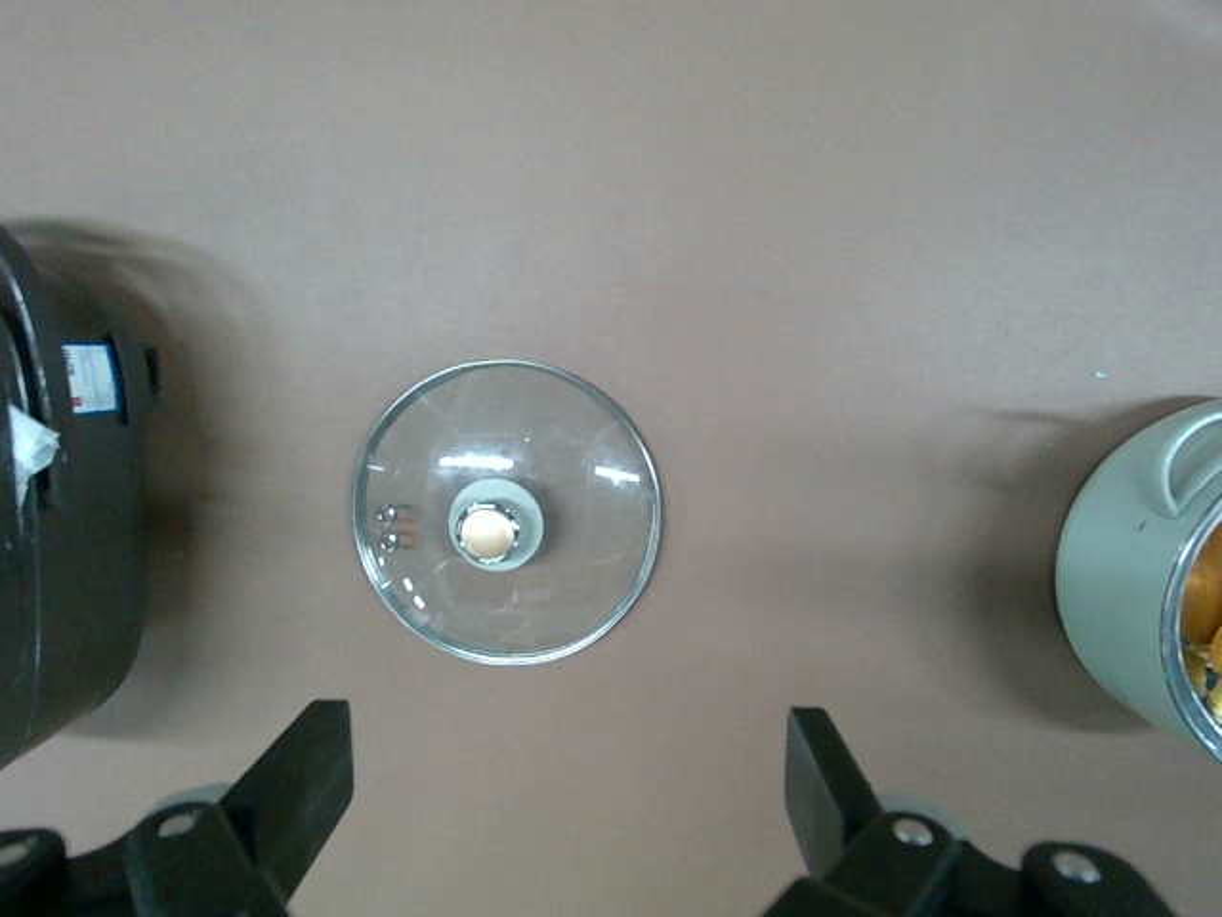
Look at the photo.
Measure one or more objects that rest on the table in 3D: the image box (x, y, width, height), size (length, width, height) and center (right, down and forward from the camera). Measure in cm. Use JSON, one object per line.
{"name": "glass pot lid", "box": [353, 359, 308, 306], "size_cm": [23.2, 23.2, 6.4], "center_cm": [-8.2, 4.9, 54.3]}

